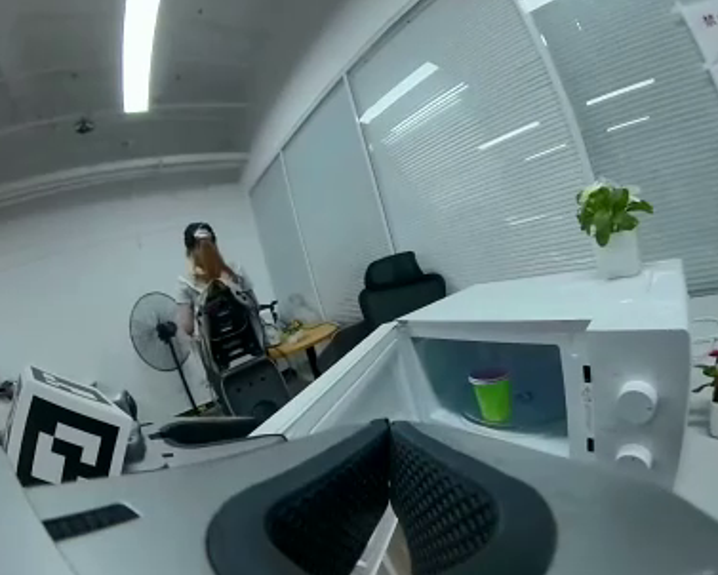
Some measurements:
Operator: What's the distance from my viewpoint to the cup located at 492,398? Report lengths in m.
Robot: 0.436 metres.
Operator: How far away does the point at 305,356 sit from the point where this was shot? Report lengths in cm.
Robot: 284.0 centimetres.
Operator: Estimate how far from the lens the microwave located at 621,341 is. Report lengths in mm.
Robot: 204 millimetres.
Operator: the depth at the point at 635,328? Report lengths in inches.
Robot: 7.6 inches.
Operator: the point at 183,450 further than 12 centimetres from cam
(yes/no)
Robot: Yes.
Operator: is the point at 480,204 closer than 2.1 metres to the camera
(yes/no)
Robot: Yes.
